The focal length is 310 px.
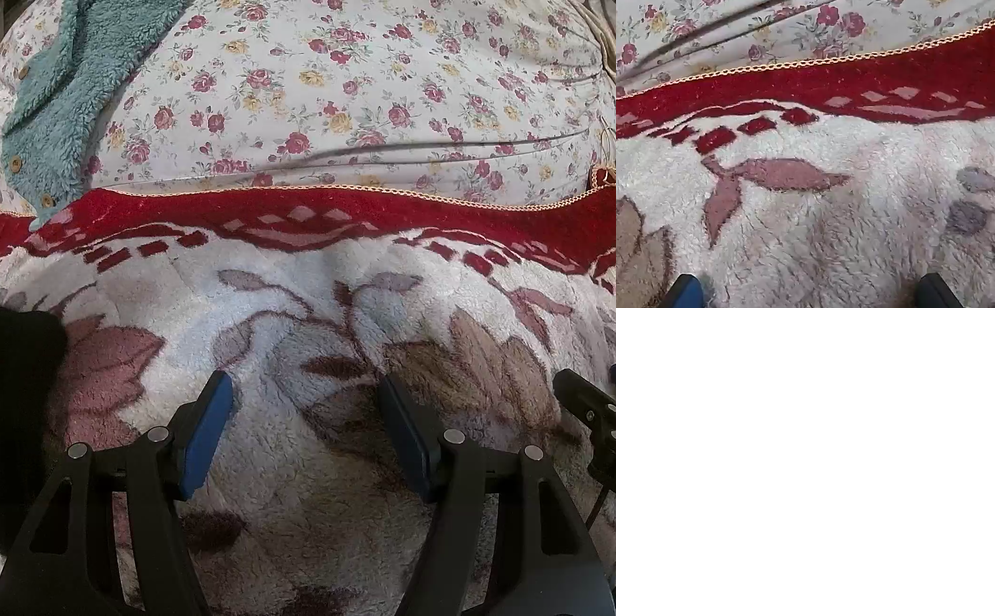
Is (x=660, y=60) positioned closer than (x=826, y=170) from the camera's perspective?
No

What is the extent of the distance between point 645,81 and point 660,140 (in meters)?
0.16

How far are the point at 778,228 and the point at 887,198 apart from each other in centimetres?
5.3

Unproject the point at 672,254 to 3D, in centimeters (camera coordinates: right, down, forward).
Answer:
(-5.9, 4.3, 12.4)

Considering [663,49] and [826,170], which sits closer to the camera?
[826,170]

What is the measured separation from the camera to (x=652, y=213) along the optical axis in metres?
0.15

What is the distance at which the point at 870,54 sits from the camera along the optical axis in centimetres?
30.6

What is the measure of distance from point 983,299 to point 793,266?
0.253 feet

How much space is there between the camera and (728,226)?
13.4cm

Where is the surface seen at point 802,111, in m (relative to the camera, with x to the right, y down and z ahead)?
(-0.002, -0.030, 0.218)

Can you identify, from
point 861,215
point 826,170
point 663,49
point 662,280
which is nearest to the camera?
point 662,280

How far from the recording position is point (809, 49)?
12.20 inches

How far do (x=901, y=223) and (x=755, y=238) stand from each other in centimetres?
6.4

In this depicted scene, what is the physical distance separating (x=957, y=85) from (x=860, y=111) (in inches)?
4.31

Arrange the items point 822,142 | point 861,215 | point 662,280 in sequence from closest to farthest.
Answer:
point 662,280, point 861,215, point 822,142

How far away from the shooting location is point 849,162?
163mm

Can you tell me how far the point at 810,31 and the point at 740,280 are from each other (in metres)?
0.26

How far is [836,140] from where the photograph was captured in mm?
184

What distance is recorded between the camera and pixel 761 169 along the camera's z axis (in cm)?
16.5

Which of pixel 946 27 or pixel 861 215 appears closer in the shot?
pixel 861 215

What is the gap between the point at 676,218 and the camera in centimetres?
14.2

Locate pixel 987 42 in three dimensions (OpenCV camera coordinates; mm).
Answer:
(183, -120, 263)

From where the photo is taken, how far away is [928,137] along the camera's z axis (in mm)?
181
